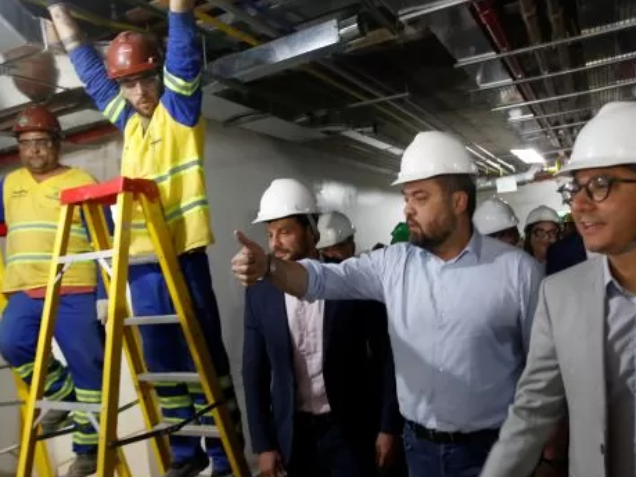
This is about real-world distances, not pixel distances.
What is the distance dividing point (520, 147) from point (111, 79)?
6126mm

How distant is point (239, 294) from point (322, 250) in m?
1.08

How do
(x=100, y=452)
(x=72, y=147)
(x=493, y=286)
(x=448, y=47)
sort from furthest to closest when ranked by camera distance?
1. (x=72, y=147)
2. (x=448, y=47)
3. (x=100, y=452)
4. (x=493, y=286)

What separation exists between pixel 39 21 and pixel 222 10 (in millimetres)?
907

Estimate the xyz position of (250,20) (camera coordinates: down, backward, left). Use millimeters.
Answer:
(-1135, -2777, 344)

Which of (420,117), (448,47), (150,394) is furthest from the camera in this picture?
(420,117)

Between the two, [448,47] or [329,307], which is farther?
[448,47]

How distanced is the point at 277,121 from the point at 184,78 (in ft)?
7.38

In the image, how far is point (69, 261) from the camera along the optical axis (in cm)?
221

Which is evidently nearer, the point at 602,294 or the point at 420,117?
the point at 602,294

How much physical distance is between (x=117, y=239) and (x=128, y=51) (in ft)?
2.78

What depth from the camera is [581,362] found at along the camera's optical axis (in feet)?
3.96

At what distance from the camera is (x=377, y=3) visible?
2910 millimetres

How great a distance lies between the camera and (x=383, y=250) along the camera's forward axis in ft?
6.89

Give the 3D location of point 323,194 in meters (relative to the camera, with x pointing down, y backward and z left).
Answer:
(-0.48, -5.84, -0.08)

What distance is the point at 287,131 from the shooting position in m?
4.76

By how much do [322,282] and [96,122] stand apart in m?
2.74

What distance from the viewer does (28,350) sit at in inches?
105

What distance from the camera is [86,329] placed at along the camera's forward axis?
8.48ft

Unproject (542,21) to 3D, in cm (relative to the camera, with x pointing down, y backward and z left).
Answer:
(-153, -365, -160)

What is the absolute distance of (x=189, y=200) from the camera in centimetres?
232

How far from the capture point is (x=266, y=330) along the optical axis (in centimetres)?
237

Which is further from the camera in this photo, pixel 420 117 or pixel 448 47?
pixel 420 117
